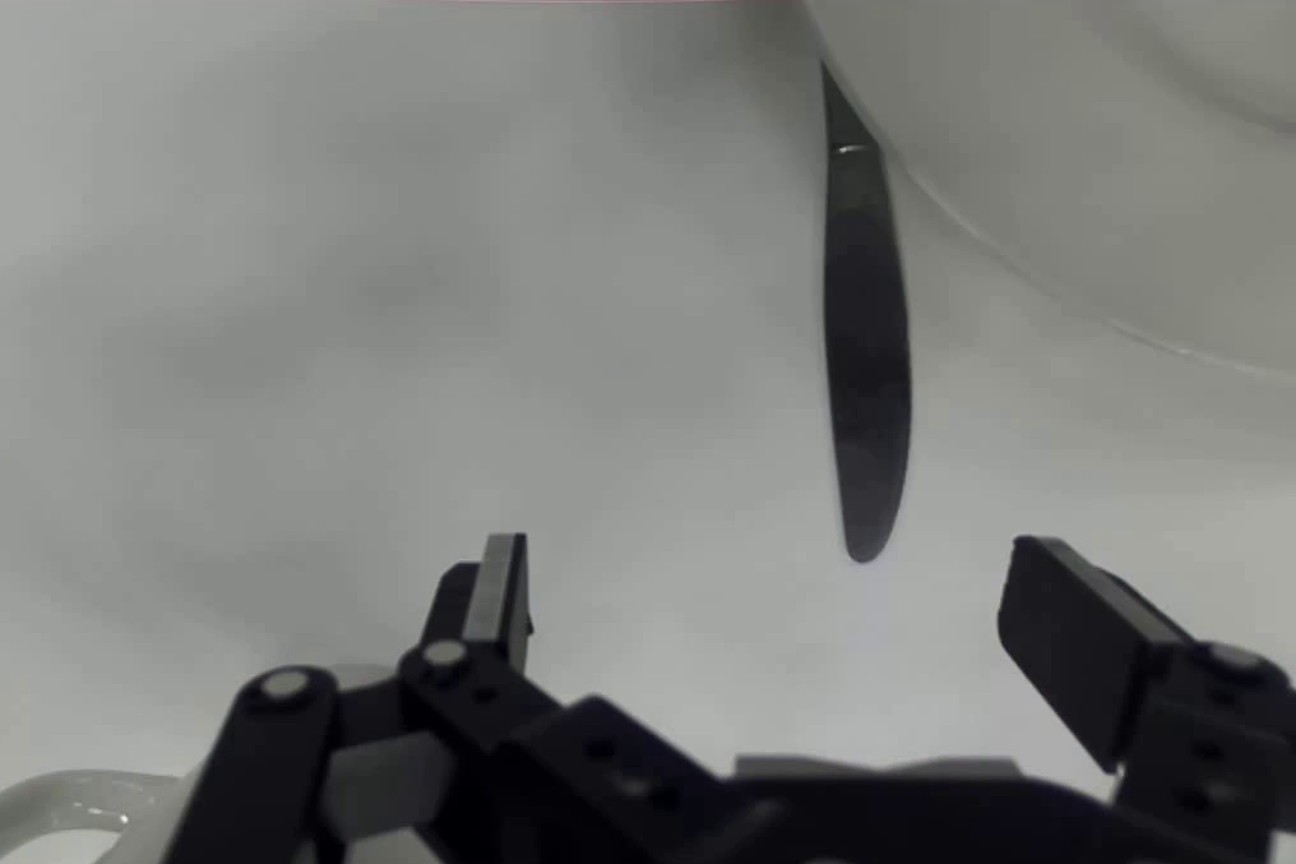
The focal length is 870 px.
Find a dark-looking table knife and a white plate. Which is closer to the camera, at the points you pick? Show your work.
Dark-looking table knife: pixel (868, 345), depth ~ 18.5 cm
White plate: pixel (1215, 230), depth ~ 15.5 cm
Depths: 15.5 < 18.5
Closer: white plate
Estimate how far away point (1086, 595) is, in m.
0.132
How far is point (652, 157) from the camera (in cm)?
17.6
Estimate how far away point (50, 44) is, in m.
0.177
